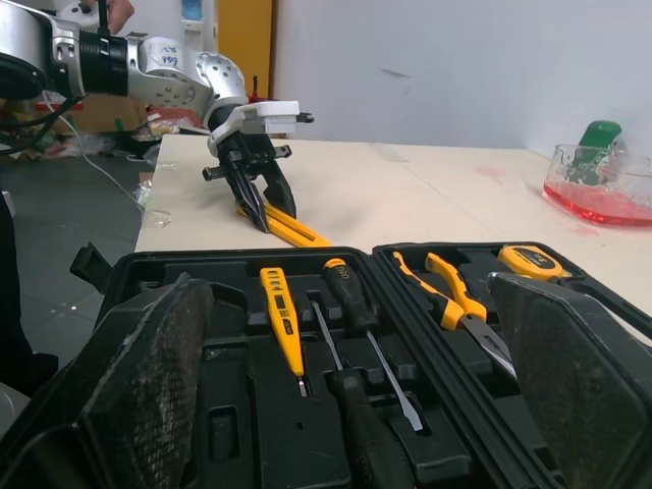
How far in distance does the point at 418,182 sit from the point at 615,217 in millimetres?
275

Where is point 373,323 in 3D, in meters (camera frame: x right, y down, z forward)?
(0.032, 0.048, 0.258)

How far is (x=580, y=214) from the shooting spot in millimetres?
560

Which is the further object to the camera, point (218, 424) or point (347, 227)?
point (347, 227)

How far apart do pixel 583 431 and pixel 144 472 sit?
0.07 metres

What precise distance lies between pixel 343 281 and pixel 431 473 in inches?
5.58

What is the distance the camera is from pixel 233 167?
40.1cm

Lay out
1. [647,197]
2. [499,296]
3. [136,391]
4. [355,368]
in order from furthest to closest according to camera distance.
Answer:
[647,197], [355,368], [499,296], [136,391]

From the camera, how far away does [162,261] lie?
0.30m

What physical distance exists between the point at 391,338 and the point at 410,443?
0.07 metres

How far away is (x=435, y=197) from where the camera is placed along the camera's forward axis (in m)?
0.56

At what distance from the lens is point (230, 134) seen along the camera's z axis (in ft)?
1.29

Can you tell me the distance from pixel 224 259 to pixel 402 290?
0.14 m

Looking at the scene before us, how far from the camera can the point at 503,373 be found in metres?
0.23

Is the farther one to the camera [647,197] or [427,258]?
[647,197]

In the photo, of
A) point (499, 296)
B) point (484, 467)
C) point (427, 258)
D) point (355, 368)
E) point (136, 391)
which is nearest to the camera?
point (136, 391)

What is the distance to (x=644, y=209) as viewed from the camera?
0.56 meters

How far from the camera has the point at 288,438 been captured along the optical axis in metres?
0.18

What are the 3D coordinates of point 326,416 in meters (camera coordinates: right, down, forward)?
(0.001, 0.082, 0.197)

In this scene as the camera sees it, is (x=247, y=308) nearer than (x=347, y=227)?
Yes

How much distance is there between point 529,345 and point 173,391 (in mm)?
71

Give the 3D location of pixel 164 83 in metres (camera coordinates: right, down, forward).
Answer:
(-0.151, -0.157, 0.376)

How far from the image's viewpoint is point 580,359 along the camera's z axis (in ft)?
0.22
